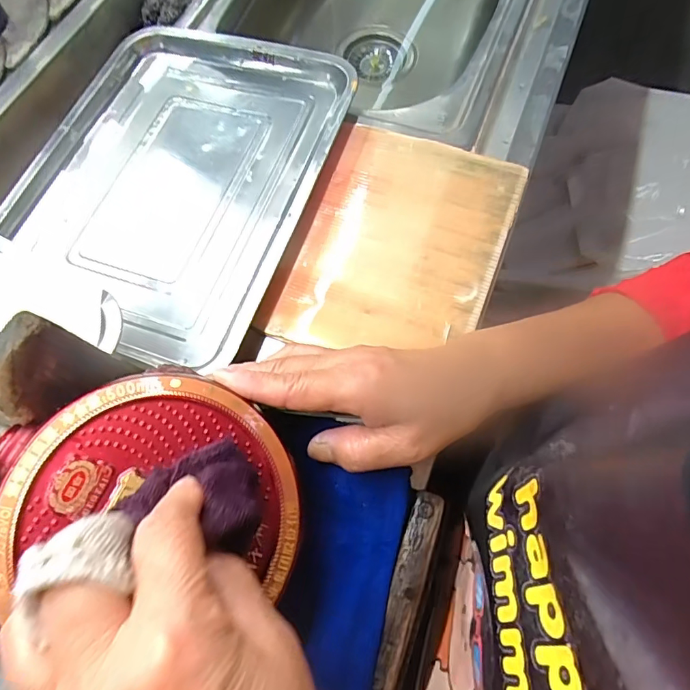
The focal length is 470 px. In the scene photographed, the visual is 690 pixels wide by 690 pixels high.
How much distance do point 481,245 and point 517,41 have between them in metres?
0.247

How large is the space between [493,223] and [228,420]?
0.275 metres

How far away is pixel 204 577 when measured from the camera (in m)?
0.154

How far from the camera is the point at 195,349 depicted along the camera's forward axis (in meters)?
0.362

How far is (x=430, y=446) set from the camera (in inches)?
9.75

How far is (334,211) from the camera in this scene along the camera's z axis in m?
0.403

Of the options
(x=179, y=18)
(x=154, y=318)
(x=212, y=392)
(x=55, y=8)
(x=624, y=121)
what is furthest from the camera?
(x=624, y=121)

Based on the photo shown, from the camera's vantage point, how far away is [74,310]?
1.231ft

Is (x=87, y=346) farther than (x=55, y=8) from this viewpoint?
No

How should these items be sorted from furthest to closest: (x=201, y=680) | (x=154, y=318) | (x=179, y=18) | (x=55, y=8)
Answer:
(x=179, y=18), (x=55, y=8), (x=154, y=318), (x=201, y=680)

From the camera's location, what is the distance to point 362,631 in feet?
0.825

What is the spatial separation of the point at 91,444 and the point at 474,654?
0.215m

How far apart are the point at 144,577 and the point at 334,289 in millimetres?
259

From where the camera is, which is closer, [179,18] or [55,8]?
[55,8]

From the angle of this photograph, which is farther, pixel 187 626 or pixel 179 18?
pixel 179 18

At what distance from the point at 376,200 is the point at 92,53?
372 millimetres

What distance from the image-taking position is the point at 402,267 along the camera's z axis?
1.239 ft

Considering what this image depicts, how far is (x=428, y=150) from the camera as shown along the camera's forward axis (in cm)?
42.3

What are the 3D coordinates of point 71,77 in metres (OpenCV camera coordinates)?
(-0.291, -0.284, 0.478)

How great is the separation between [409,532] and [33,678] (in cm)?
18.7

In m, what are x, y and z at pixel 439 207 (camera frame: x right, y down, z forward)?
(0.079, -0.116, 0.395)

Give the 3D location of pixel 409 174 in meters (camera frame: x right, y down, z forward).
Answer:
(0.057, -0.152, 0.416)

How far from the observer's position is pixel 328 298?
0.371 meters
